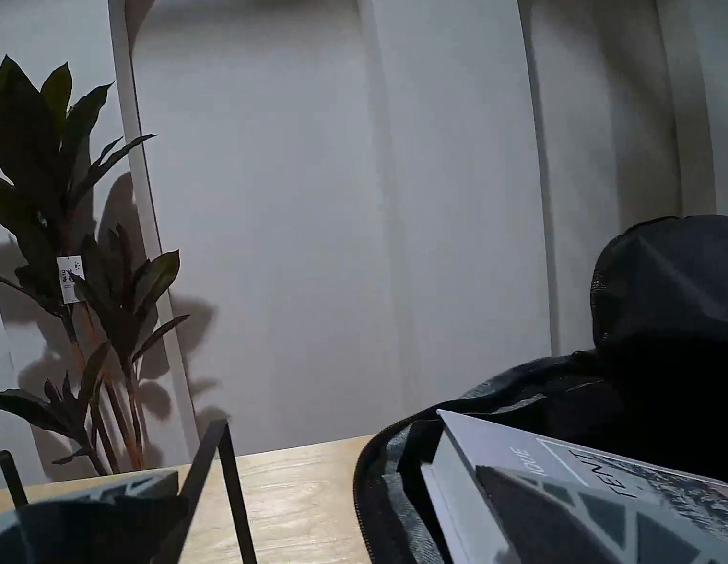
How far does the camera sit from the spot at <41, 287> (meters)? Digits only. 1.20
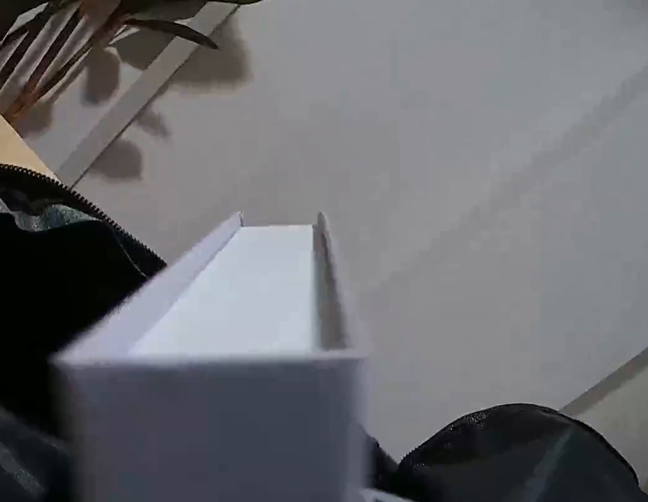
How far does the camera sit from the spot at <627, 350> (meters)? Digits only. 1.46
